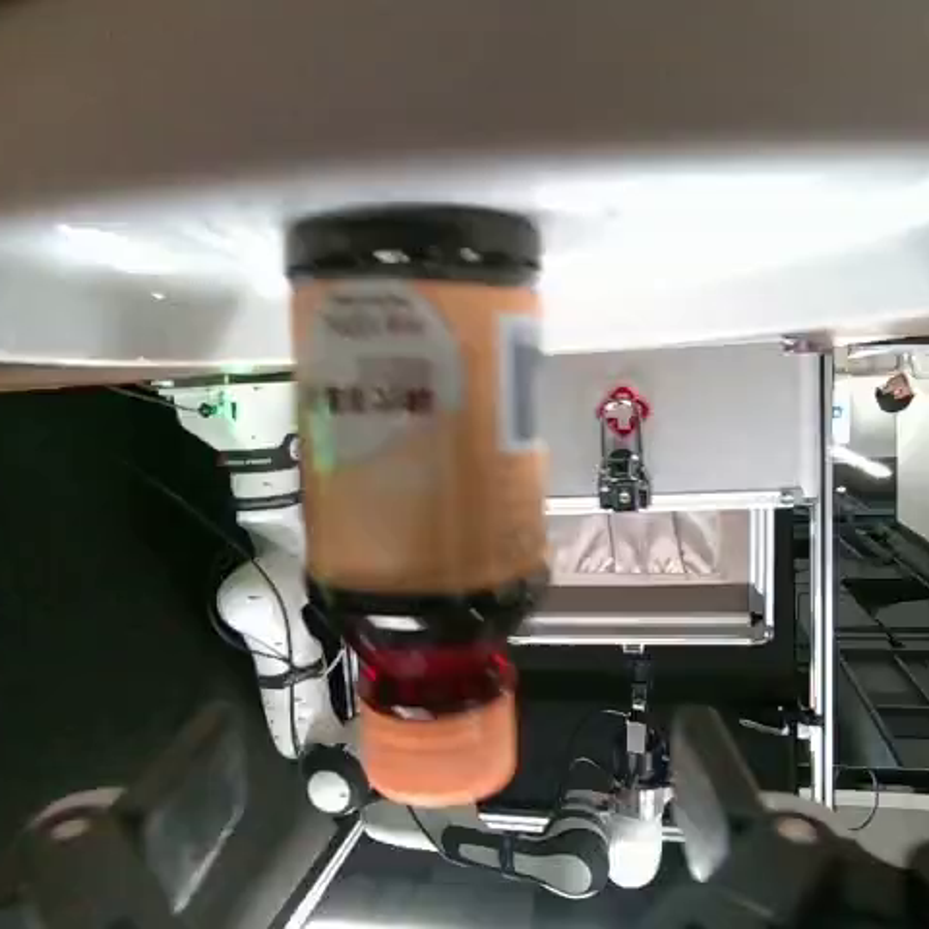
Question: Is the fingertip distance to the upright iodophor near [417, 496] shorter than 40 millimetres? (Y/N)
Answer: N

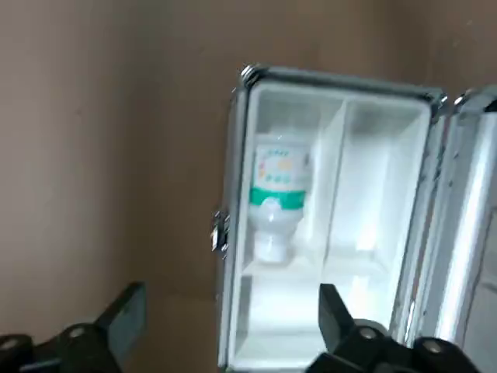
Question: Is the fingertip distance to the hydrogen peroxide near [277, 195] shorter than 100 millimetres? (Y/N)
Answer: Y

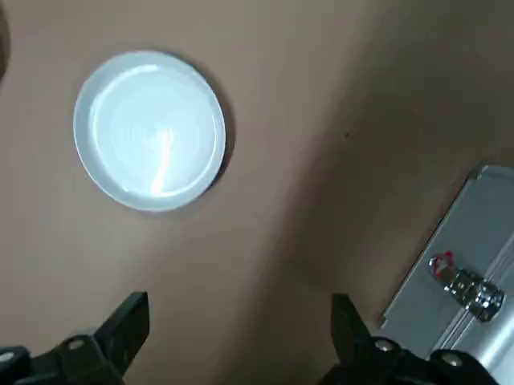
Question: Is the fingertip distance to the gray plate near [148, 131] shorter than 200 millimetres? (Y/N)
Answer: N

